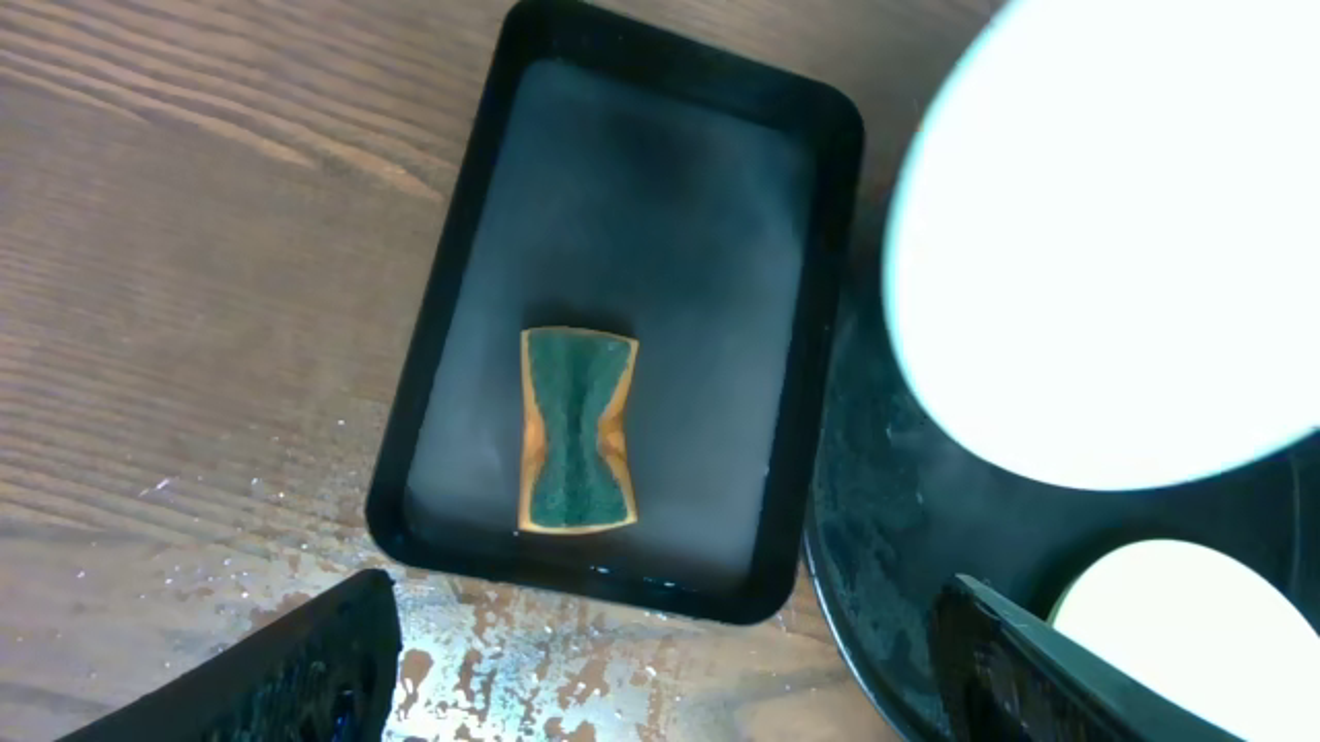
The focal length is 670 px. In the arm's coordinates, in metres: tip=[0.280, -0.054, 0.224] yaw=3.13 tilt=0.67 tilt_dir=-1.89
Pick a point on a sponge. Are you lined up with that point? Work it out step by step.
Sponge: at (574, 431)
Where the gripper would land if lowered straight down: (548, 528)
Gap right in the image: about 0.011 m
Gap up in the image: about 0.042 m
Image right, in the arm's axes = (cos(yaw), sin(yaw)) = (cos(3.13), sin(3.13)) = (-1.000, 0.012)
Image up, in the arm's axes = (-sin(yaw), cos(yaw)) = (-0.012, -1.000)
Move = gap right * image right + gap up * image up = 0.011 * (-1.000, 0.012) + 0.042 * (-0.012, -1.000) = (-0.012, -0.042) m
Goal = tip + move = (0.280, -0.054) + (-0.012, -0.042) = (0.268, -0.096) m
Distance to move = sqrt((-0.012)^2 + (-0.042)^2) = 0.044 m
Lined up (within 0.02 m)? 0.044 >= 0.02, so no
